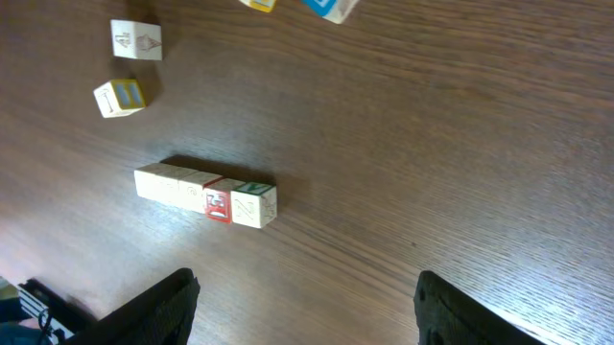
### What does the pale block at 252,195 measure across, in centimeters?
Approximately 3.9 cm.

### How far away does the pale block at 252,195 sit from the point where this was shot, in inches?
Approximately 10.2 in.

